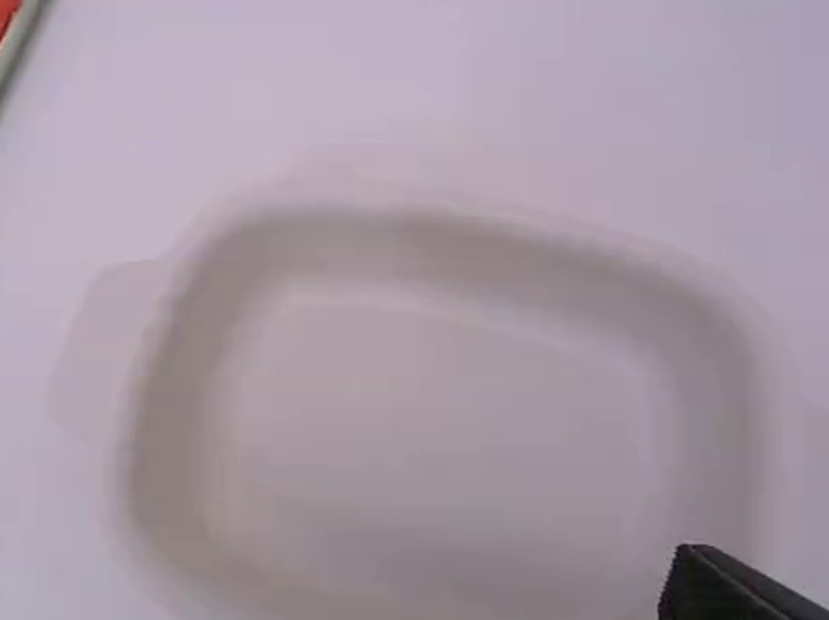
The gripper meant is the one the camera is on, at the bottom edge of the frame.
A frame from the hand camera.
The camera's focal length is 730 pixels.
Distance, please: fingertips to the white dish at column 436, row 432. (in millimeters) Reply in plain English. approx 158 mm
